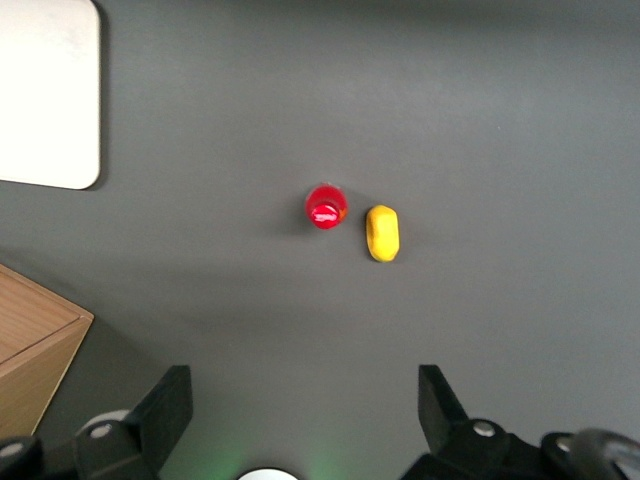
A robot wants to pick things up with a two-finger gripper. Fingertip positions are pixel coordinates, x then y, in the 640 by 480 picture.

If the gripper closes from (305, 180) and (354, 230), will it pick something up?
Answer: Yes

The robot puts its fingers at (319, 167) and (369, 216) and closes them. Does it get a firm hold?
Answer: No

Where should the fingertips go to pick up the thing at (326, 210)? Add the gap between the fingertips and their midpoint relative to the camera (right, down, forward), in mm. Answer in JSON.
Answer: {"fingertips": [[307, 190], [344, 229]], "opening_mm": 59, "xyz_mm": [2, -33, 421]}

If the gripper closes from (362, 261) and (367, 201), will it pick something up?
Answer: No

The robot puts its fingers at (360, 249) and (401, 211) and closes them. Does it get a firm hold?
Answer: Yes

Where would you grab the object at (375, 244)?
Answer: [[360, 232], [402, 230]]

